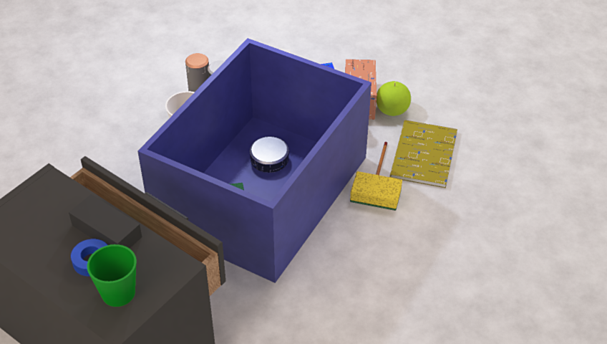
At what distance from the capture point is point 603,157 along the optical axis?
6.810ft

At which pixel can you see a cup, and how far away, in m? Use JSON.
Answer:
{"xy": [112, 269], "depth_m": 1.474}

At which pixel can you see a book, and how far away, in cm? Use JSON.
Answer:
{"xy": [424, 153], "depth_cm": 206.5}

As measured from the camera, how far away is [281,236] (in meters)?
1.76

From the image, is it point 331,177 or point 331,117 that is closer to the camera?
point 331,177

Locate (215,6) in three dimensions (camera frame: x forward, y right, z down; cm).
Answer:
(246.2, -23.2, -43.7)

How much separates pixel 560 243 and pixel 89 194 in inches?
37.36

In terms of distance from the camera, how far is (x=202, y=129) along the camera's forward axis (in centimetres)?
195.5

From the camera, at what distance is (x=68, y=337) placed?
1.52m

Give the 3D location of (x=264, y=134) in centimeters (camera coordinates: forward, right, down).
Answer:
(211.9, -8.9, -8.6)

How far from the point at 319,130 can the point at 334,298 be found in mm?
432

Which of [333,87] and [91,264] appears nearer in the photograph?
[91,264]

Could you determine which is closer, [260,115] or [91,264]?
[91,264]

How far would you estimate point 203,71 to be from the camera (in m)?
2.10

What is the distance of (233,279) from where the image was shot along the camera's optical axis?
1836 mm

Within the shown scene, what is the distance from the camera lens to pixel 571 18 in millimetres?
2433

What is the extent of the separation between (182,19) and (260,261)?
2.858ft

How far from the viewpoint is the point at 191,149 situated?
1941 millimetres

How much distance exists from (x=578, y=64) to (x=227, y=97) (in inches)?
35.45
